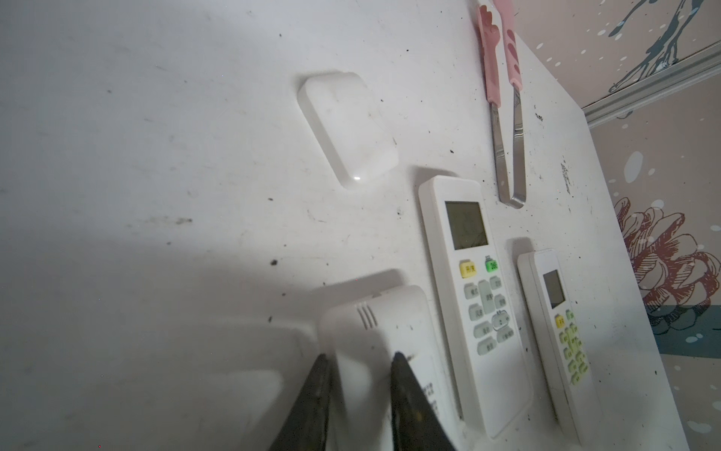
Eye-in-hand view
Could you estimate how much farther point (621, 20) is from the camera than point (159, 193) (inches)?
approximately 14.0 inches
Depth estimate for the face-down remote near (389, 328), please. (Unit: inches)
approximately 4.0 inches
Distance of the table near (156, 156) from camera < 1.9 inches? Return a boolean.
false
Is point (326, 339) nearer to the camera than point (445, 117), or the other way round?
point (326, 339)
Is point (539, 49) nearer to the camera than point (166, 14), or the other way round?
point (166, 14)
Quick one: depth of point (328, 360) (inches)?
approximately 3.6 inches
How far is it from the face-down remote near (389, 328) over to point (445, 117) (inches)?
approximately 6.4 inches
